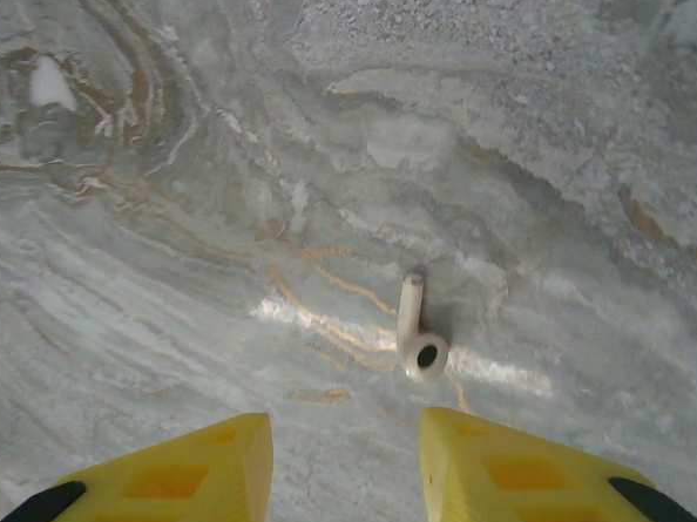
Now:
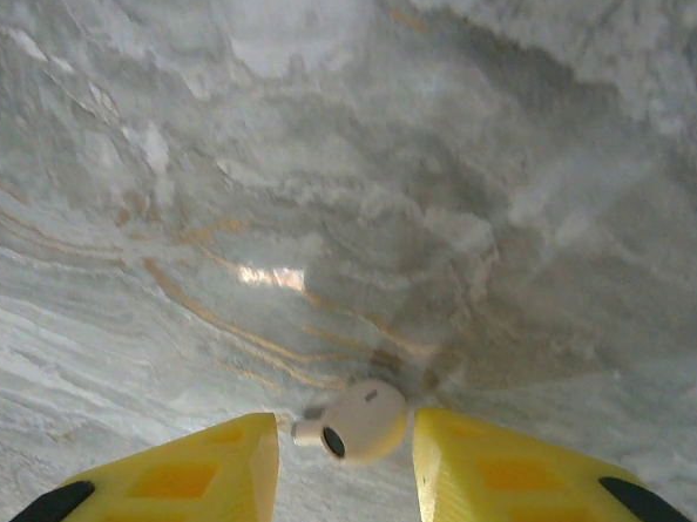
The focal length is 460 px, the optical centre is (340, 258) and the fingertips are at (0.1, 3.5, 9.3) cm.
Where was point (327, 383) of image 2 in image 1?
[379, 367]
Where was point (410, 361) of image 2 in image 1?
[441, 356]
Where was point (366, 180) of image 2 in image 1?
[433, 235]
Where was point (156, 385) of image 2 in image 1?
[247, 357]
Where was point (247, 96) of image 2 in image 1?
[368, 175]
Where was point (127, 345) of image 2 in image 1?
[234, 325]
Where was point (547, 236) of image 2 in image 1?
[538, 284]
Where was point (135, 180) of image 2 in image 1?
[279, 212]
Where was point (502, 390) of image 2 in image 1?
[500, 381]
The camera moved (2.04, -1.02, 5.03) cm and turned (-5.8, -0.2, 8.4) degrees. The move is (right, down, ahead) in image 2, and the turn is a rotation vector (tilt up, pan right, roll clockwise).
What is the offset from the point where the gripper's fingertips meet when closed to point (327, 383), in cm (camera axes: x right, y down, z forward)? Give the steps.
In image 1: (379, 367)
Lens distortion: small
Without the rotation = (379, 367) rotated by (5.8, 0.2, -8.4) degrees = (392, 312)
Parallax in y = 312 - 383 = -71 px
Pixels from centre = 312 - 258 = 54 px
Depth = (focal length · move down - pixels from centre · move ahead) / parallax = (460 · (-1.02) - 54 · 5.03) / (-71) = (-469.2 - 271.62) / (-71) = -740.82 / (-71) = 10.4 cm
Right of the camera = (x - centre x) · depth / focal length = (327 - 340) · 10.4 / 460 = -0.3 cm
Down from the camera = (y - centre y) · depth / focal length = (383 - 258) · 10.4 / 460 = 2.8 cm
Offset = (right, down, depth) - fingertips = (-0.3, 2.8, 10.4) - (0.1, 3.5, 9.3) = (-0.4, -0.7, 1.1) cm
Would the fingertips close on that exact spot? maybe
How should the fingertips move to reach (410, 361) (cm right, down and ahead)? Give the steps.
In image 1: (441, 356)
Lens distortion: small
Without the rotation = (441, 356) rotated by (5.8, 0.2, -8.4) degrees = (451, 293)
Parallax in y = 293 - 361 = -68 px
Pixels from centre = 293 - 258 = 35 px
Depth = (focal length · move down - pixels from centre · move ahead) / parallax = (460 · (-1.02) - 35 · 5.03) / (-68) = (-469.2 - 176.05) / (-68) = -645.25 / (-68) = 9.5 cm
Right of the camera = (x - centre x) · depth / focal length = (410 - 340) · 9.5 / 460 = 1.4 cm
Down from the camera = (y - centre y) · depth / focal length = (361 - 258) · 9.5 / 460 = 2.1 cm
Offset = (right, down, depth) - fingertips = (1.4, 2.1, 9.5) - (0.1, 3.5, 9.3) = (1.3, -1.4, 0.2) cm
Would the fingertips close on that exact spot? maybe
